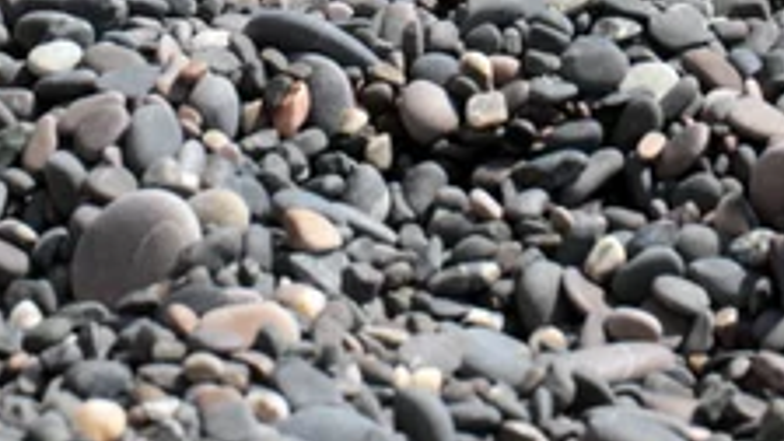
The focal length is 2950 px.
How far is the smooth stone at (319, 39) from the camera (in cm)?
240.6
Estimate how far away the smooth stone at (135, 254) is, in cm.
220.9
